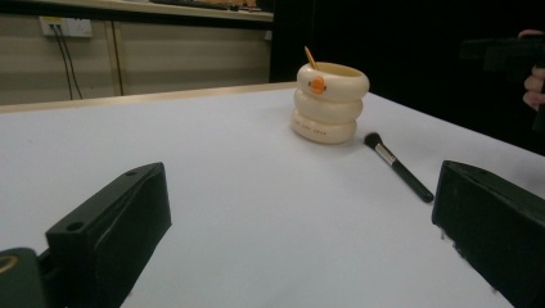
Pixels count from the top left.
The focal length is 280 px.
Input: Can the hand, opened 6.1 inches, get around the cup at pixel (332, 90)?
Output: yes
